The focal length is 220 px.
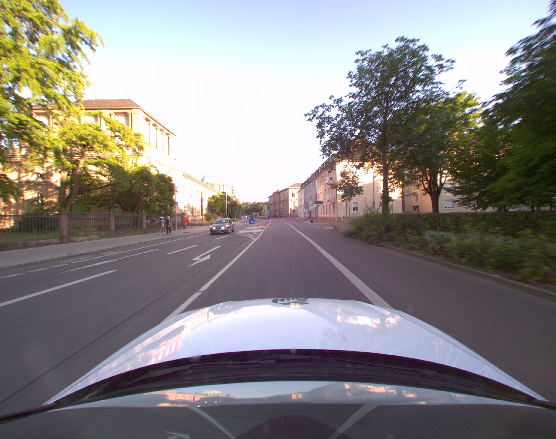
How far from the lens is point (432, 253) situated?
25.4 feet

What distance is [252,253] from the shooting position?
904cm

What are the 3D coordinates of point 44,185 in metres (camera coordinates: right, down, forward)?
(-29.42, -4.23, 29.52)

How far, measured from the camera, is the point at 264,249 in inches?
401

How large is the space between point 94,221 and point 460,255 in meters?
36.8

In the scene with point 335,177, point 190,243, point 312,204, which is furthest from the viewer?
point 312,204

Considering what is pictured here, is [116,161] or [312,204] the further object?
[312,204]

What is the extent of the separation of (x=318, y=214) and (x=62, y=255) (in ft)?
170

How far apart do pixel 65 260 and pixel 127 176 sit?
990 centimetres

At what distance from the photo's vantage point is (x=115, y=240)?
1733 centimetres

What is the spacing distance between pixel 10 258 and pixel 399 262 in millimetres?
16026

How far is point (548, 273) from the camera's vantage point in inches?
181

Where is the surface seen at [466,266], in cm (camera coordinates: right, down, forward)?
(513, 126, 590)

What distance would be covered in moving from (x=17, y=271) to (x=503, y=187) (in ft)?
72.2

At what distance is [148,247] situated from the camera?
44.1 ft

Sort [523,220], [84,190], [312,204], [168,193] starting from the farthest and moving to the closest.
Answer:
1. [312,204]
2. [168,193]
3. [84,190]
4. [523,220]

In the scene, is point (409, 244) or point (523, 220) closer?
point (409, 244)

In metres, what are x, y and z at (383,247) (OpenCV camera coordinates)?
(4.97, 1.29, 10.35)

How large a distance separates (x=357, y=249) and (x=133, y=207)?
27.7 meters

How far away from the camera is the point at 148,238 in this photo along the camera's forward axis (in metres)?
18.6

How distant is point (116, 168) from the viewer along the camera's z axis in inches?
719

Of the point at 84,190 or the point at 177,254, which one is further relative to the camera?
the point at 84,190

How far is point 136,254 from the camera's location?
10656mm
